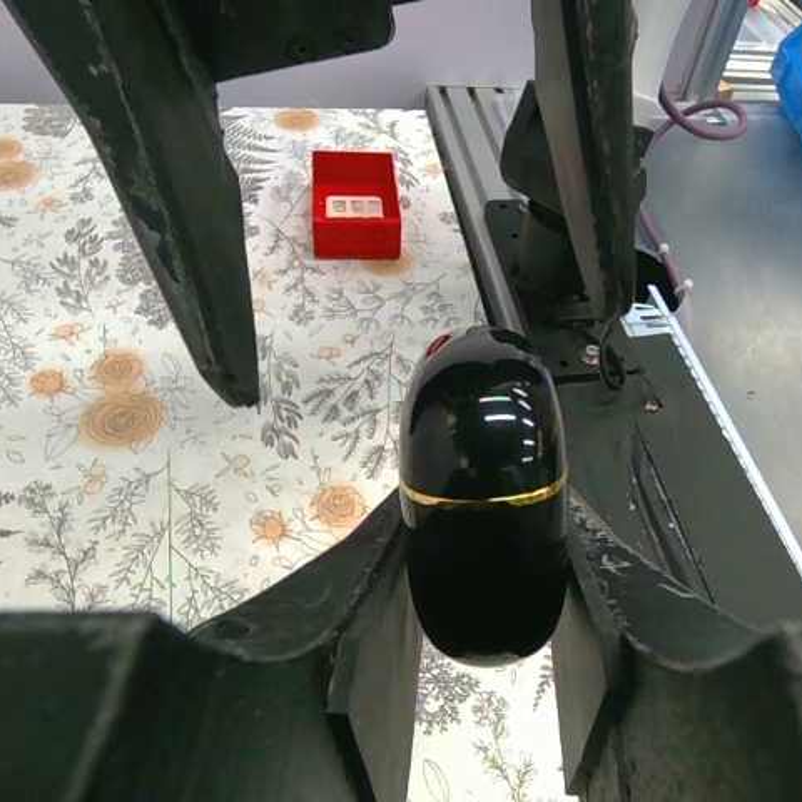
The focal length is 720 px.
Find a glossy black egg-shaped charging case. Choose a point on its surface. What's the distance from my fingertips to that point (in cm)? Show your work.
Where the fingertips would meet: at (485, 499), depth ≈ 14.9 cm
Glossy black egg-shaped charging case: at (483, 483), depth ≈ 8.9 cm
Ahead = object depth - fingertip depth = 8.9 - 14.9 = -6.0 cm
Right of the fingertips ≈ 0.1 cm
Down from the fingertips ≈ -0.9 cm
Total distance = √(ahead² + right² + down²) = √((-6.0)² + 0.1² + (-0.9)²) = 6.1 cm
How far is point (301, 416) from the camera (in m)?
0.437
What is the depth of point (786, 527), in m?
0.428
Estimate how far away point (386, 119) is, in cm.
68.3
